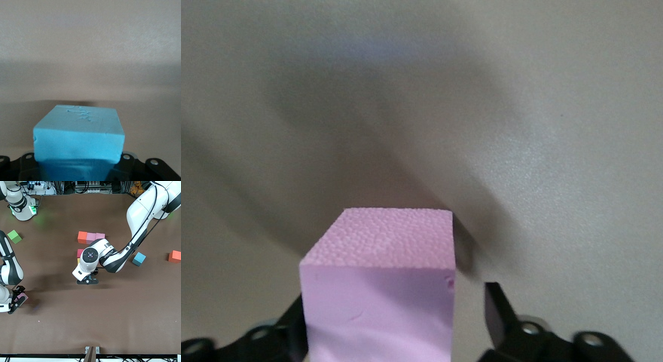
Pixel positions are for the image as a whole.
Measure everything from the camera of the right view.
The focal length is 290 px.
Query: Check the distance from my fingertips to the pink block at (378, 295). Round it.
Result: Something like 2 in.
